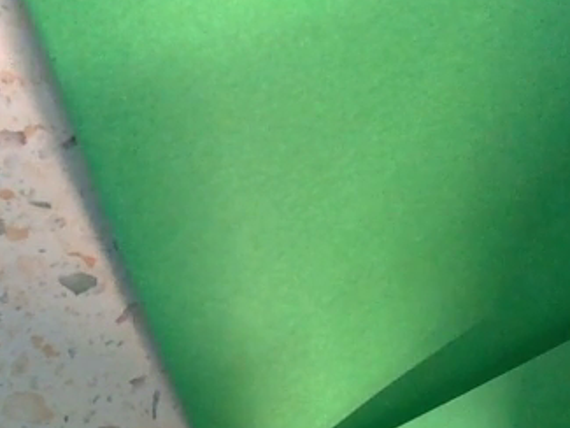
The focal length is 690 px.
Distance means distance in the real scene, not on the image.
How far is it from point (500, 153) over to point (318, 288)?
3.3 centimetres.

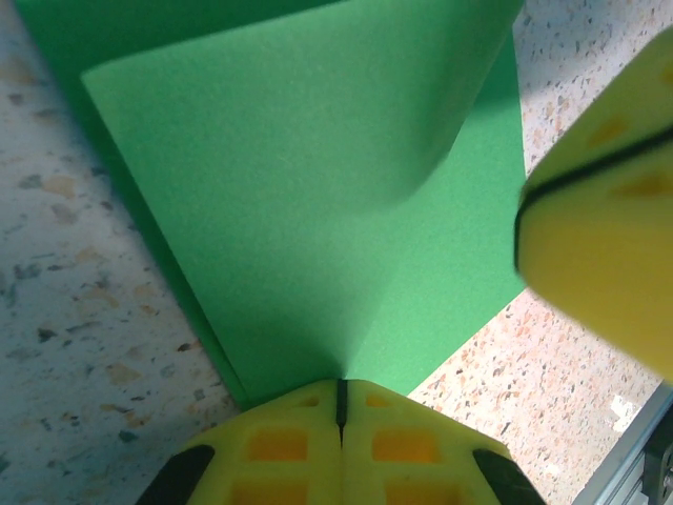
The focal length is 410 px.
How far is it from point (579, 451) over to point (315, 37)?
22.1 centimetres.

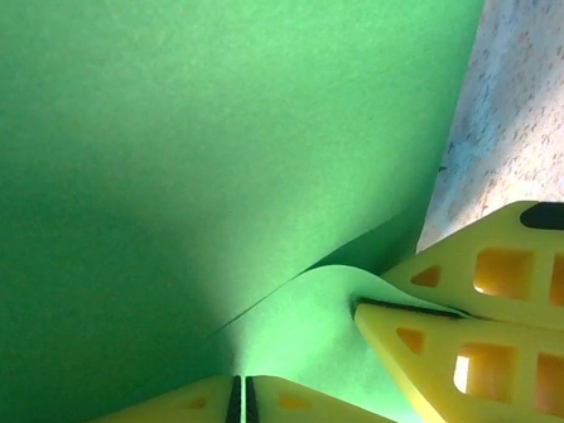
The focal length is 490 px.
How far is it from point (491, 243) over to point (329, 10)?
6.1 centimetres.

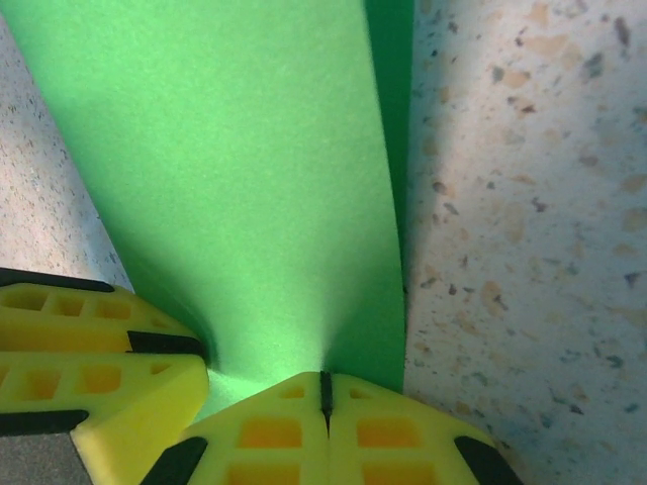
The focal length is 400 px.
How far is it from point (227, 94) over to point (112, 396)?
7.4 centimetres.

